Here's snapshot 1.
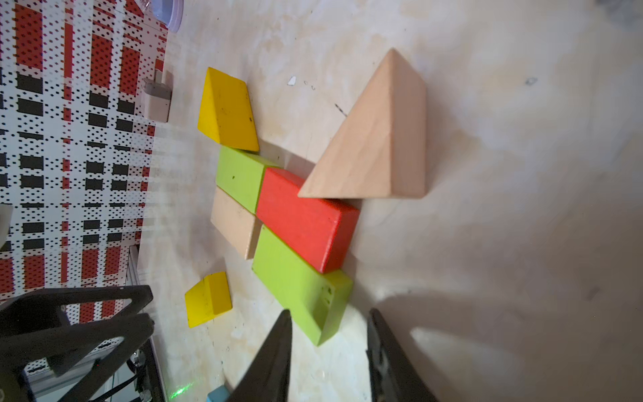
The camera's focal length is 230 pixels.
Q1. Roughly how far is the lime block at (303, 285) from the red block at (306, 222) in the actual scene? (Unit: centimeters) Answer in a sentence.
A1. Measured point to point, the lime block at (303, 285) and the red block at (306, 222) are 2.9 cm apart.

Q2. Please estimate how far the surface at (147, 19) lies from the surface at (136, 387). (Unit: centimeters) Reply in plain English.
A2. Straight-line distance, the surface at (147, 19) to the surface at (136, 387): 53.6 cm.

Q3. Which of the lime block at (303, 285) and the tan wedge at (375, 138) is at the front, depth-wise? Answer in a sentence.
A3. Checking the lime block at (303, 285) against the tan wedge at (375, 138), the one with less depth is the tan wedge.

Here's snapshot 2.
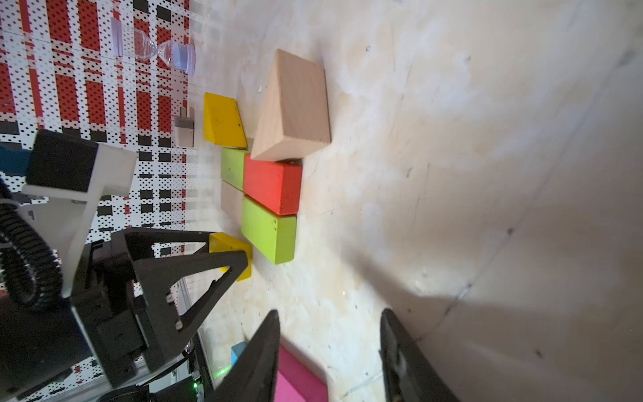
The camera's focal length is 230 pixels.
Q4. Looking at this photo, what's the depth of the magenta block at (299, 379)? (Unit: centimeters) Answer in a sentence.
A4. The distance between the lens and the magenta block at (299, 379) is 13.6 cm.

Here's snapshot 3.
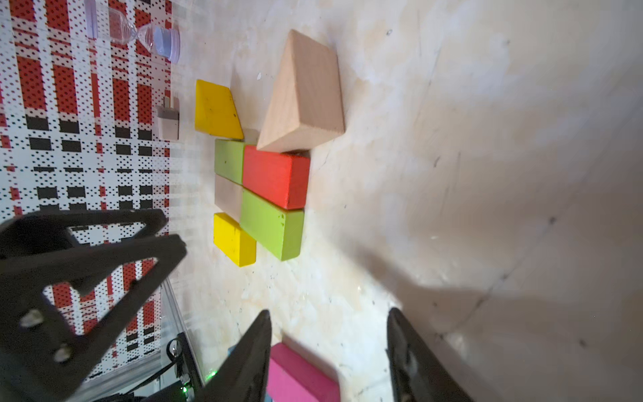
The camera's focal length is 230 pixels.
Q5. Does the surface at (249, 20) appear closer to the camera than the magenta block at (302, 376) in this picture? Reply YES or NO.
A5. NO

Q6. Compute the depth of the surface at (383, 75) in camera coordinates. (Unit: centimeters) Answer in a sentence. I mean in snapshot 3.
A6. Looking through the camera, the surface at (383, 75) is about 9.9 cm away.

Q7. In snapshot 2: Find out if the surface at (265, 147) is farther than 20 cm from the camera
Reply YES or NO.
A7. NO

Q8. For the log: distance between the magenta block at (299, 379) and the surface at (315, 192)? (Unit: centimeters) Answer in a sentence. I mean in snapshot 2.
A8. The distance of the magenta block at (299, 379) from the surface at (315, 192) is about 10.6 cm.

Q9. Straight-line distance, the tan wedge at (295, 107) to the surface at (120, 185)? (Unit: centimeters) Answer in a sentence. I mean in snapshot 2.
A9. In the real scene, the tan wedge at (295, 107) and the surface at (120, 185) are separated by 13.5 cm, point to point.

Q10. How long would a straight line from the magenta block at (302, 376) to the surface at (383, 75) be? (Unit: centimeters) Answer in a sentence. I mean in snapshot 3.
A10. Going straight from the magenta block at (302, 376) to the surface at (383, 75) covers 15.9 cm.

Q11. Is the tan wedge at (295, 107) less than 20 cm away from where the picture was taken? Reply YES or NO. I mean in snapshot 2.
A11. YES

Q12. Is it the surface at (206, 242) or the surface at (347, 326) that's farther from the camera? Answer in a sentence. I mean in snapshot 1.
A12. Of the surface at (206, 242) and the surface at (347, 326), the one with the larger depth is the surface at (206, 242).

